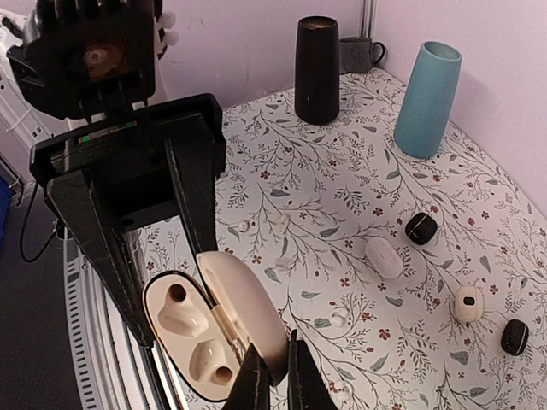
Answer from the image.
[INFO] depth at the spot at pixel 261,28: 60cm
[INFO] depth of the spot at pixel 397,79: 69cm
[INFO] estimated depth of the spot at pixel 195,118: 13cm
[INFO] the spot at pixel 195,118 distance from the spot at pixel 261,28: 60cm
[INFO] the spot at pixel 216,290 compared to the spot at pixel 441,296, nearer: the spot at pixel 216,290
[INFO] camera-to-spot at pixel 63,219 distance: 10cm
